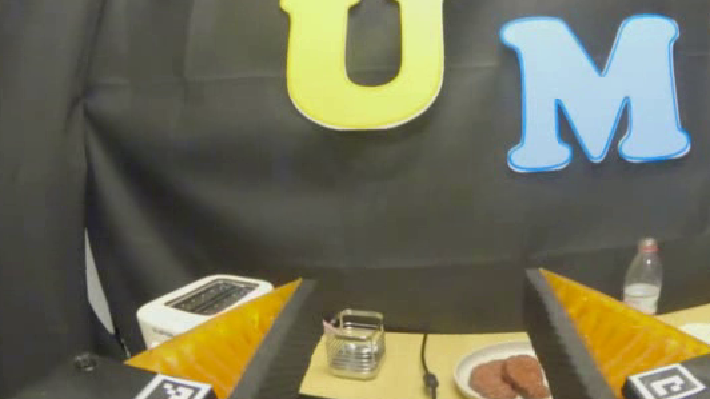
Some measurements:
Question: How far away from the viewer does the spot at pixel <670, 163> sit in millimetres? No need to be exact. Answer in a sentence.
Answer: The image puts the spot at pixel <670, 163> at a depth of 635 millimetres.

Question: Based on this photo, what's the distance between the spot at pixel <251, 150> and the spot at pixel <90, 134> in millimetres? No need to be exact. Answer in a sentence.
Answer: The direct distance between the spot at pixel <251, 150> and the spot at pixel <90, 134> works out to 436 millimetres.

Question: What distance separates the spot at pixel <242, 244> from the camera in millimetres? No need to be exact. Answer in a sentence.
Answer: The spot at pixel <242, 244> is at a depth of 862 millimetres.

